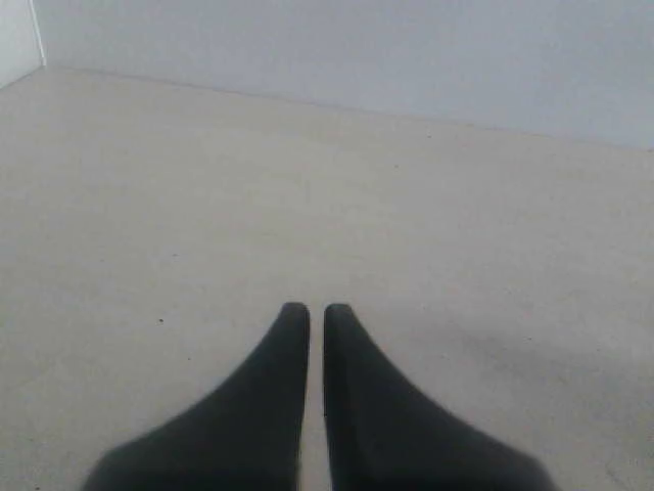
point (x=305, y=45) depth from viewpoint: 24.1 in
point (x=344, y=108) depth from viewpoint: 25.8 in
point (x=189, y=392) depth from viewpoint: 11.9 in
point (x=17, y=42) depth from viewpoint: 24.6 in
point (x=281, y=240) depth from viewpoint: 16.8 in
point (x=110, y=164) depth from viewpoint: 19.9 in
